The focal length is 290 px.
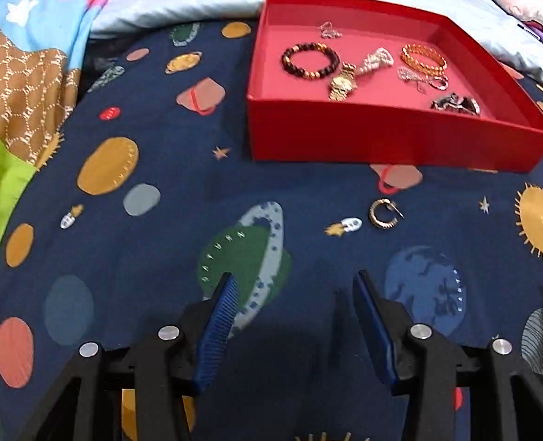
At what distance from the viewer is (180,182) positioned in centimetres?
17.2

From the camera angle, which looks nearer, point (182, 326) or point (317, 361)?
point (182, 326)

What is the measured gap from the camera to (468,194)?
0.530 ft

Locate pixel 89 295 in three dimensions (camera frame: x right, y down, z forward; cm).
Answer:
(-10.2, 4.3, 13.3)

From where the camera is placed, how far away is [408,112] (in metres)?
0.135

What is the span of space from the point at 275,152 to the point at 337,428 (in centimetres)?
15.4

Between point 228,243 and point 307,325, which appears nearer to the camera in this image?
point 307,325

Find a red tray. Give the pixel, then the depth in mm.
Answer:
(387,134), 150 mm

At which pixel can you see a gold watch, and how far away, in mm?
(342,84), 212 mm

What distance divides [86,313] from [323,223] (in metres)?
0.144

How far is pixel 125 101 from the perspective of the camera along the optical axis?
0.730 ft

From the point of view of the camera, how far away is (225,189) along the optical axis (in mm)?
168

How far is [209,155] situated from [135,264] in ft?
0.276

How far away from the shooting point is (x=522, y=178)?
0.168m

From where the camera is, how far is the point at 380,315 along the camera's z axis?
0.085m

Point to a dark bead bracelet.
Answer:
(310, 61)

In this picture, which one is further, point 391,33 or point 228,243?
point 391,33

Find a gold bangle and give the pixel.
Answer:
(422, 59)

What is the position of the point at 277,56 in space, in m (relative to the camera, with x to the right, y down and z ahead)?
(0.003, -0.159, 0.247)

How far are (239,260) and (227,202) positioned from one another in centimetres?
3.6

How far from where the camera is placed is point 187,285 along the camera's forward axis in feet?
0.456
